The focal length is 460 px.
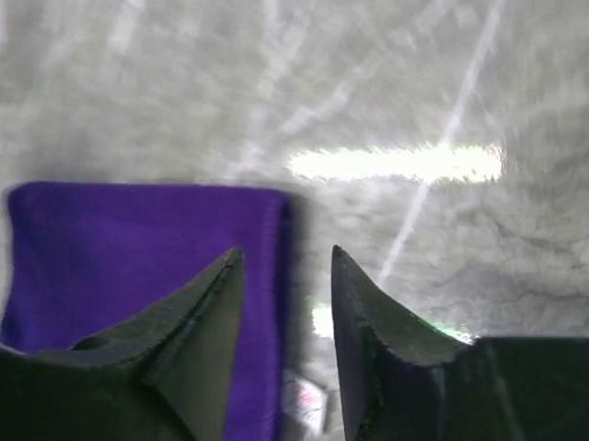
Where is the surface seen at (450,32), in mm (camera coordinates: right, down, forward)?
(67, -81, 192)

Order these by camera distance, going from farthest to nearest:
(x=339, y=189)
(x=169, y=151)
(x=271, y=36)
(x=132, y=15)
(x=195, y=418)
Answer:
(x=132, y=15)
(x=169, y=151)
(x=271, y=36)
(x=339, y=189)
(x=195, y=418)

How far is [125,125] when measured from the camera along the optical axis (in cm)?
33.1

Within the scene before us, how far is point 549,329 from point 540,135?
0.244 ft

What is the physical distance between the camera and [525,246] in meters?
0.178

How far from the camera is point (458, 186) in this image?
19.3 centimetres

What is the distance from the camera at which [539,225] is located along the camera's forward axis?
0.175 metres

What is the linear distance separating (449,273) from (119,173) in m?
0.247

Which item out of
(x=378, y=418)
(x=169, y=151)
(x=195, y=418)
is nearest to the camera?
(x=378, y=418)

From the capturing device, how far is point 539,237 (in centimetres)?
17.5

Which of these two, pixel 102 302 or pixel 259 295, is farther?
pixel 102 302

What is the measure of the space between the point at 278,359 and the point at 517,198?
13.8cm

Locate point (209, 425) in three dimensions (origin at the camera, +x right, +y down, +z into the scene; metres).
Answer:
(-0.018, 0.044, 0.101)

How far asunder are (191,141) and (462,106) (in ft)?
0.551

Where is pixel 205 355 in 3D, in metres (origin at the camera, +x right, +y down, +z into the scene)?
(-0.018, 0.028, 0.097)

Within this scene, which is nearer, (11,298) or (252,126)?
(252,126)

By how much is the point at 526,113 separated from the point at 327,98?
0.094 meters

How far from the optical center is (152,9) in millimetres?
312

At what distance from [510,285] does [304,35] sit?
0.157m

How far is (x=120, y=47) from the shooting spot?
0.334 metres

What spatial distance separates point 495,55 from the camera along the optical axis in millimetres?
182

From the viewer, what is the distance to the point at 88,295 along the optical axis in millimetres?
337

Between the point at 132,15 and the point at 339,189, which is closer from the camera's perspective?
the point at 339,189
